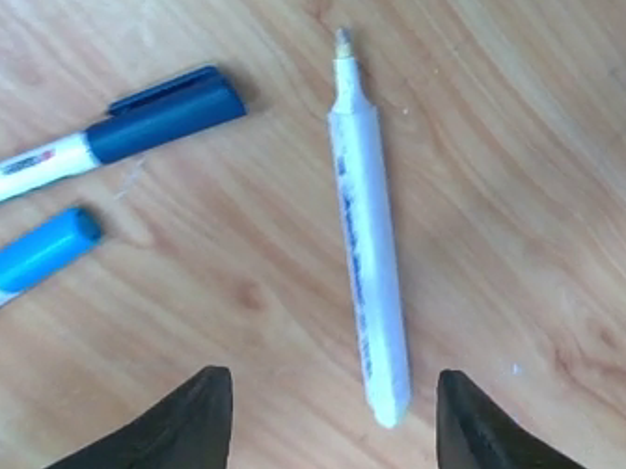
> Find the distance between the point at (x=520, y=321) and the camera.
210 mm.
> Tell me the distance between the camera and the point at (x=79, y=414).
230 mm.
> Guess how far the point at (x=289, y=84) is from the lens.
195 mm.
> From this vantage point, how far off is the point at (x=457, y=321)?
211 mm.
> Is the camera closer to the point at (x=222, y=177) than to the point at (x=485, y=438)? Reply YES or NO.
NO.
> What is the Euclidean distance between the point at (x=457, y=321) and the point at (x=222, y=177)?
79 mm.
